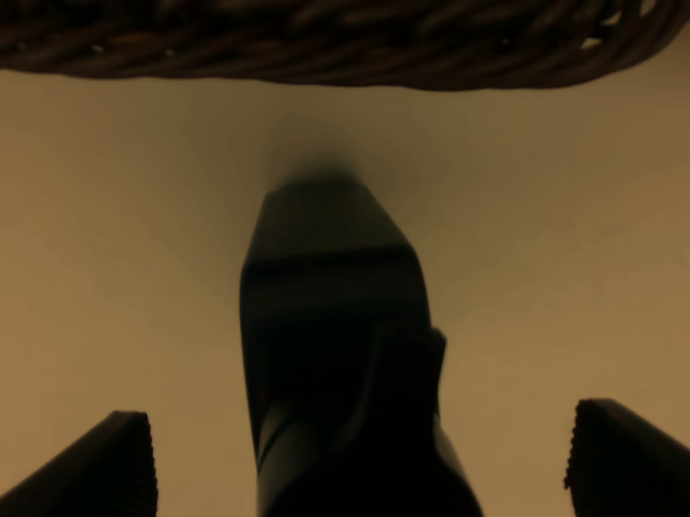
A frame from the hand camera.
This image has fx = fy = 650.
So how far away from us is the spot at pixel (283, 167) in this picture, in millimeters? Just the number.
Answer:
219
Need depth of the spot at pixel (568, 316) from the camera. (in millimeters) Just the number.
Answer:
241
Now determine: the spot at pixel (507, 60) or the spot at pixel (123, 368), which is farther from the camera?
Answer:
spot at pixel (123, 368)
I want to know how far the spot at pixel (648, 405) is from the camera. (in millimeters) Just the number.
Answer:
253
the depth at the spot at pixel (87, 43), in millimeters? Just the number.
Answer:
106
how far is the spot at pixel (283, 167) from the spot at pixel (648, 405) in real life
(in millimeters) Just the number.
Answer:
165
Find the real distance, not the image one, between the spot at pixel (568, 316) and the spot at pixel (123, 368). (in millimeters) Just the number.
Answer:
160
